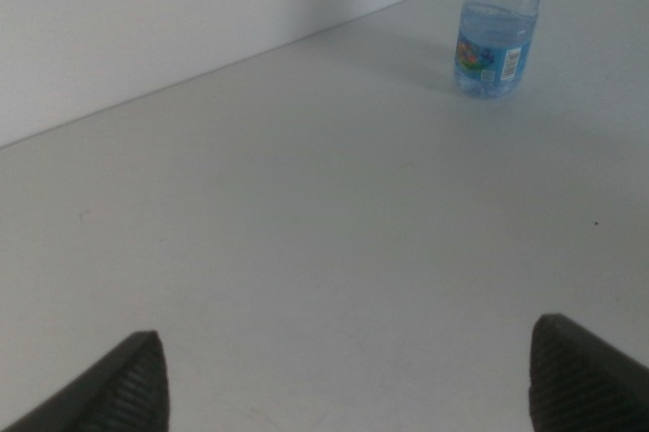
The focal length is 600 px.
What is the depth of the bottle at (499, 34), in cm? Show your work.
Real span ≈ 6.3 cm
Endpoints: (459, 28), (530, 39)
Span in pixels = √((530 − 459)² + (39 − 28)²) = 72 px
Depth = focal length × real span ÷ span in pixels = 600 × 6.3 ÷ 72 = 52.5 cm
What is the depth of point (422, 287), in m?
0.449
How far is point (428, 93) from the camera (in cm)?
59.1
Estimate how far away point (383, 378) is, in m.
0.404
